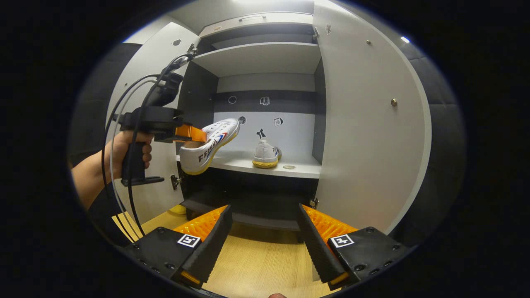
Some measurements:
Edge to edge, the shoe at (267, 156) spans 6.7 centimeters.
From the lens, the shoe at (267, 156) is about 34.0 centimeters away.
